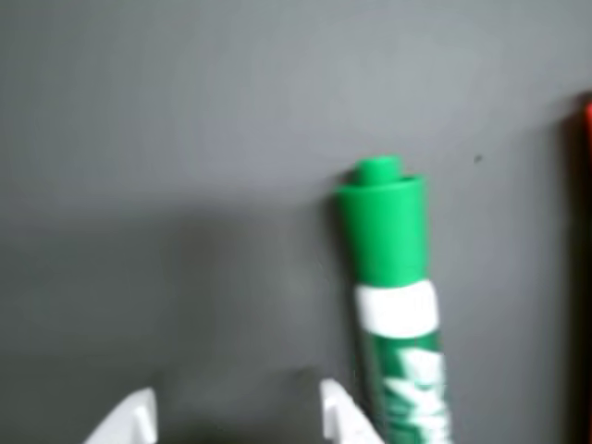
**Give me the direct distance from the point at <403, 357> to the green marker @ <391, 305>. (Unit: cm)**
1.5 cm.

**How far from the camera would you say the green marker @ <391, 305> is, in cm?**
8.3 cm.

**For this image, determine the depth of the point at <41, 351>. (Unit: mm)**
117 mm.

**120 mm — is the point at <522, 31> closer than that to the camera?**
Yes.

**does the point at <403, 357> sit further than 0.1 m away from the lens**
No.

